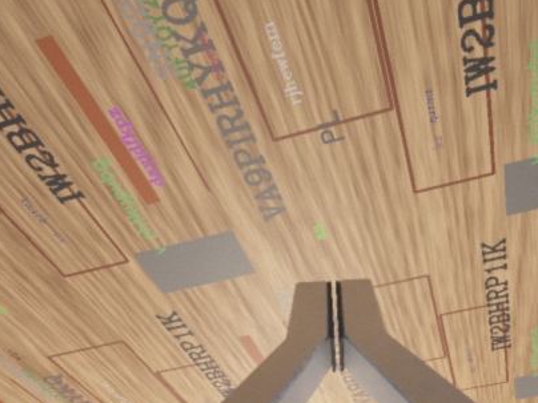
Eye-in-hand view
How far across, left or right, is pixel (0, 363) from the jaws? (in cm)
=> Probably 24.5 cm left.
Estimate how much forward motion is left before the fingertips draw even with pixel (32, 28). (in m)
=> Estimated 0.123 m.
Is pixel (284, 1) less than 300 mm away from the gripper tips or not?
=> yes
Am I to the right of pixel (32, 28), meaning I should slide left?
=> yes
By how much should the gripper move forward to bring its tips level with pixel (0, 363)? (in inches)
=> Pixel (0, 363): 4.7 in.
